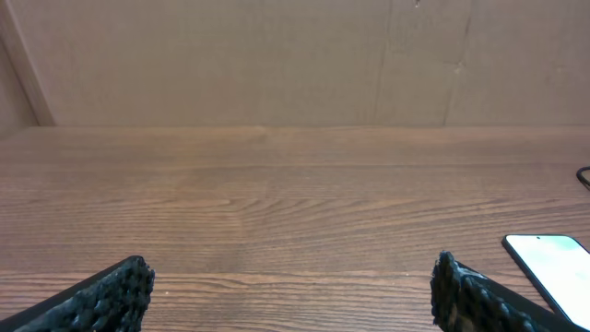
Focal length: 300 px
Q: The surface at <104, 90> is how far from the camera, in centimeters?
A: 59.1 cm
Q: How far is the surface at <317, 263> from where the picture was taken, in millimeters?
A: 309 mm
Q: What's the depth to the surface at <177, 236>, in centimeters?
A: 34.3 cm
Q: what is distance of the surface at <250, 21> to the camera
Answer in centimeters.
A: 53.0 cm
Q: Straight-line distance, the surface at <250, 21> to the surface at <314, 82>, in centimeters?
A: 15.9 cm
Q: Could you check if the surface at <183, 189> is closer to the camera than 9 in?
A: no
